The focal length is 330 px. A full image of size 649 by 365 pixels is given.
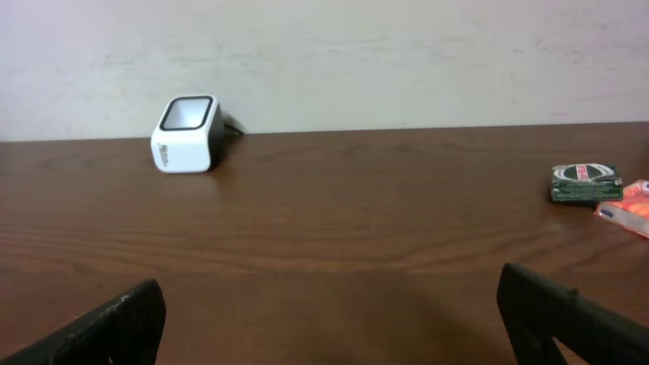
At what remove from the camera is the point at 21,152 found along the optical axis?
2.020 ft

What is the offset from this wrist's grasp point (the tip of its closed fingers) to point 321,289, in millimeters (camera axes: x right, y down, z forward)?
(0, 65, 209)

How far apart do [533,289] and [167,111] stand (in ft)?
1.817

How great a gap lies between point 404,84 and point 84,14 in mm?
547

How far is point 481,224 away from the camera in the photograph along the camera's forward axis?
0.368m

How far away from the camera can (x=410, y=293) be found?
295mm

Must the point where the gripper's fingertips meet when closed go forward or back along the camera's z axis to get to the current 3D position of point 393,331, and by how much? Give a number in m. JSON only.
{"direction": "forward", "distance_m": 0.169}

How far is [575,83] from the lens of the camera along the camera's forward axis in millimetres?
557

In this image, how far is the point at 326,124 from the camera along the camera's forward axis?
61.4cm

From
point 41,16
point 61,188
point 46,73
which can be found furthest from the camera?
point 46,73

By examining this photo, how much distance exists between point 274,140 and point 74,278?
35.8 cm

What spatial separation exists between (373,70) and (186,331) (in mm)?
472

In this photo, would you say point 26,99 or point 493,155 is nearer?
point 493,155

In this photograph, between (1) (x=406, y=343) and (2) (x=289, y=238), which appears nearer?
(1) (x=406, y=343)

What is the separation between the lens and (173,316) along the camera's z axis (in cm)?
28.7

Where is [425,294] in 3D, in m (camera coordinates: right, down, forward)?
(0.093, 0.102, 0.293)

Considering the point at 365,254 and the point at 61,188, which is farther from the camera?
the point at 61,188

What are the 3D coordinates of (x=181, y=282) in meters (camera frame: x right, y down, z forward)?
(-0.138, 0.099, 0.321)

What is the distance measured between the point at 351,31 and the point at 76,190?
0.487 m

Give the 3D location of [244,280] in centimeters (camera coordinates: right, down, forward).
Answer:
(-7.4, 9.6, 31.9)

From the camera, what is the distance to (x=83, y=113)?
0.627 m

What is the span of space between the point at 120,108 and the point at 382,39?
49.8 centimetres

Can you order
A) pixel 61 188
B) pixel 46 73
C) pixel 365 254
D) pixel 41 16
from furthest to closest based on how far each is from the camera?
pixel 46 73, pixel 41 16, pixel 61 188, pixel 365 254

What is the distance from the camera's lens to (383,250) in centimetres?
34.2

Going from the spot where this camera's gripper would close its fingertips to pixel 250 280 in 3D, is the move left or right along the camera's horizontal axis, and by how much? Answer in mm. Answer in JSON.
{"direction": "left", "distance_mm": 68}

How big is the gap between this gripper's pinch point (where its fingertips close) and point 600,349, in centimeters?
6.2

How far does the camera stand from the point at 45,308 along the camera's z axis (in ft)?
0.991
